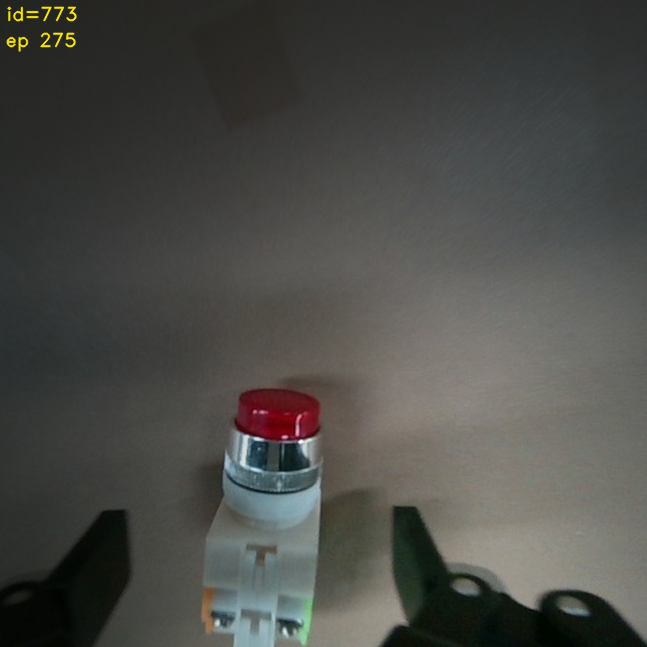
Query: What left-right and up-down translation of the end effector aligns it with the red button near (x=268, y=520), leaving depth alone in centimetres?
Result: right: 0.3 cm; up: 1.2 cm
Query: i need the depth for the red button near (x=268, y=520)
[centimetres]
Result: 14.1 cm
